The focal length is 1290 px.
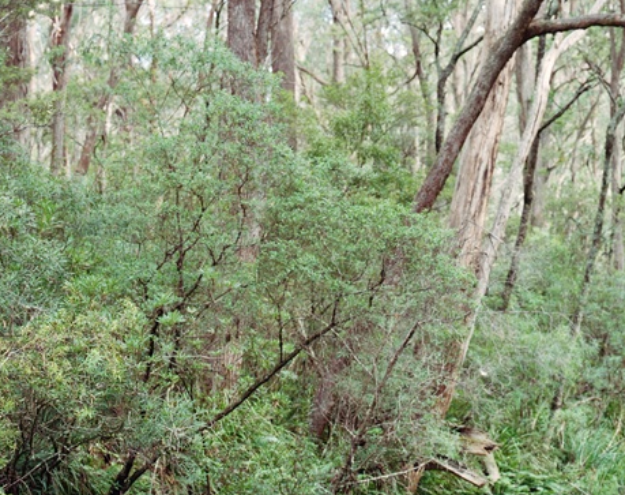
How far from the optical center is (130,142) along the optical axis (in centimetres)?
1134

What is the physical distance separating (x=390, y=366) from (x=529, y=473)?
5.10 m

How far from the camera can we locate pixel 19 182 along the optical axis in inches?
397

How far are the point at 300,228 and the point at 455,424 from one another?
350 centimetres

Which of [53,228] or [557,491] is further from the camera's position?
[557,491]

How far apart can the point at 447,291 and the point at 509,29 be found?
3.52 meters

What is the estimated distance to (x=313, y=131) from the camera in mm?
16652

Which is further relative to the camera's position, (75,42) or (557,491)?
(75,42)

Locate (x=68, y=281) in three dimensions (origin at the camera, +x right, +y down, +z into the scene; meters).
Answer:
(-1.62, 0.24, 8.90)

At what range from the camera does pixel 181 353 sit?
31.3 ft

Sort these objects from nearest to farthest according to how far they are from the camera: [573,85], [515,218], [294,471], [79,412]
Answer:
[79,412]
[294,471]
[515,218]
[573,85]

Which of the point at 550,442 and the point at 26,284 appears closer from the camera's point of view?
the point at 26,284

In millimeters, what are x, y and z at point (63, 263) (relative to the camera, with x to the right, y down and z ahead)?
(-1731, 126, 9321)

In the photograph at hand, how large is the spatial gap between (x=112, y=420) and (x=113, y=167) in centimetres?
226

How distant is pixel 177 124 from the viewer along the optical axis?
10380mm

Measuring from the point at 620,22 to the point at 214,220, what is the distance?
471 cm

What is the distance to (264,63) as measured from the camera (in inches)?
591

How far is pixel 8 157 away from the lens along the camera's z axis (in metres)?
11.2

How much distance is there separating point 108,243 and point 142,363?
121 centimetres

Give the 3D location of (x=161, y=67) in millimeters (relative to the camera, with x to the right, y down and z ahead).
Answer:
(-1322, -1581, 11885)

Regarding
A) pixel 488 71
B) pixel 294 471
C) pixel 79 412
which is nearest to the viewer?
pixel 79 412

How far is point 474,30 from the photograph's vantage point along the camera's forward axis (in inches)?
1066

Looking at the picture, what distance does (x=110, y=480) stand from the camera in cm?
961
